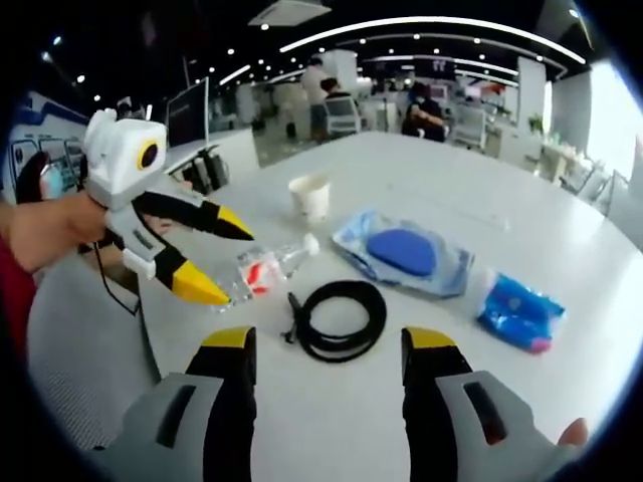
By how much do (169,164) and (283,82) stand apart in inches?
172.95

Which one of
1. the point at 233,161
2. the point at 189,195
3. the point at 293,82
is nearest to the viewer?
the point at 189,195

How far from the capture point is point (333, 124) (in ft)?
8.596

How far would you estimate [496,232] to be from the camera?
1.044ft

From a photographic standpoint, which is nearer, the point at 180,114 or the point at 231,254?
the point at 231,254

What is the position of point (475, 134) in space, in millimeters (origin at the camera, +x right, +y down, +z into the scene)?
(1959, -1347, 2036)

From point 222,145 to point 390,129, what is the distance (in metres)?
2.782

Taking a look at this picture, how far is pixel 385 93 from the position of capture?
9.110 ft

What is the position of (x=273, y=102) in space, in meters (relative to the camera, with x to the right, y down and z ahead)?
(-1.135, -2.930, 3.895)

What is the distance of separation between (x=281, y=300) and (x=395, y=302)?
14.6 cm

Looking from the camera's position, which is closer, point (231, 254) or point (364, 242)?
point (364, 242)

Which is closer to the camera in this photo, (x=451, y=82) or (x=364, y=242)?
(x=364, y=242)

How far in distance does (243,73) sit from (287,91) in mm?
1326

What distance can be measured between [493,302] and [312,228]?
0.316 m

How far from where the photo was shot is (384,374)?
178 millimetres

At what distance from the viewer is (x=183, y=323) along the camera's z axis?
9.41 inches

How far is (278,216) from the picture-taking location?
1.431ft

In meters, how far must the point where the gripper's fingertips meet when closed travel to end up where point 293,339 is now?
0.111

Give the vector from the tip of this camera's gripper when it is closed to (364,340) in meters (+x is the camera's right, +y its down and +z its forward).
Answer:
(0.029, 0.055, 0.078)

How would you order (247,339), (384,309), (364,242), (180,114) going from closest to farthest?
(247,339) < (384,309) < (364,242) < (180,114)

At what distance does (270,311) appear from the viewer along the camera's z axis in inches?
10.01

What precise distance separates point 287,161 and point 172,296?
0.609m

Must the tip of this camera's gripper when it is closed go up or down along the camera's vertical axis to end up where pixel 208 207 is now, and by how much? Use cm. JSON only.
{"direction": "up", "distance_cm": 8.5}

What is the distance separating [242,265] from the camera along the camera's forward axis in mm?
251

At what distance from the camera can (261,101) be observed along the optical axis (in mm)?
3883

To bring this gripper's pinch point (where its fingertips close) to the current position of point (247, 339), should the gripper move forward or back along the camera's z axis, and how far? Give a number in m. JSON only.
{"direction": "back", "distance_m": 0.038}

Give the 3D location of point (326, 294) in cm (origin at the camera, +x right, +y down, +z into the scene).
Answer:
(0.0, 7.3, 26.3)
